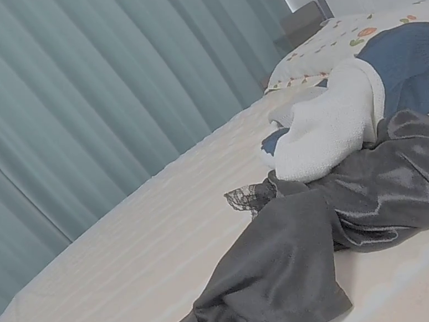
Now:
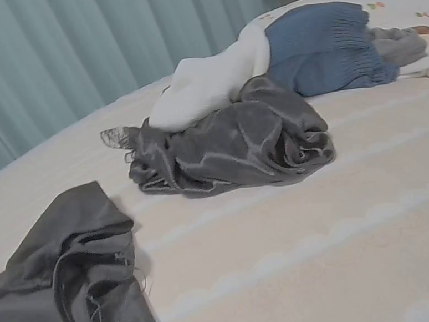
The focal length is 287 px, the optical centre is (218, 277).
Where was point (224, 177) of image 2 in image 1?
[403, 222]
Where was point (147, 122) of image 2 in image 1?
[274, 176]
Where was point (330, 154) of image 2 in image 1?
out of view
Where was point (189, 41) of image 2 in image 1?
[218, 99]
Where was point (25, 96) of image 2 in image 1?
[71, 180]
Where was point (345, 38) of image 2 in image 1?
out of view
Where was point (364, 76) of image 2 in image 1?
out of view
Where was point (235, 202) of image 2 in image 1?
out of view
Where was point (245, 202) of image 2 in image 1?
out of view
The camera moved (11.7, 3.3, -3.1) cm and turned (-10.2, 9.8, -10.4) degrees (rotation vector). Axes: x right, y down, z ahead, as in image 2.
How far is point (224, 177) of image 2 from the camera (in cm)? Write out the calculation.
Same point in image 1: (403, 222)
Lens distortion: too large to triangulate
Estimated depth ≈ 24.6 cm
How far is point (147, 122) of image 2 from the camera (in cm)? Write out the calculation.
Same point in image 1: (274, 176)
Lens distortion: too large to triangulate
Estimated depth ≈ 30.6 cm
